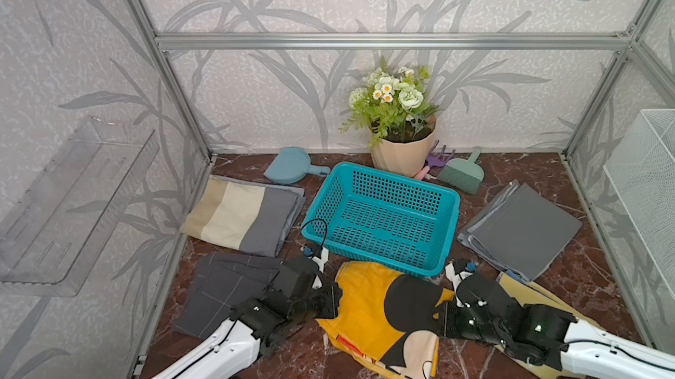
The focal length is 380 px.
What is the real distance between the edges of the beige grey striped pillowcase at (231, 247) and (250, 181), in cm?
20.5
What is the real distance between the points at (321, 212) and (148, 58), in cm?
58.5
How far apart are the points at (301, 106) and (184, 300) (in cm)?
61.2
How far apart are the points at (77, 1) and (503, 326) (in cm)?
97.4
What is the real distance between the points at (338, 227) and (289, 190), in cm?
19.5
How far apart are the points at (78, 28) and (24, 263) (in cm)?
44.8
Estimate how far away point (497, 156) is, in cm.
123.3
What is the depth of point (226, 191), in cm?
109.6
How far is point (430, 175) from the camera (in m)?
1.171
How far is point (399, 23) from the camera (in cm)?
95.5
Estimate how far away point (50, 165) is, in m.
0.675
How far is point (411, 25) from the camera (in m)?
0.962
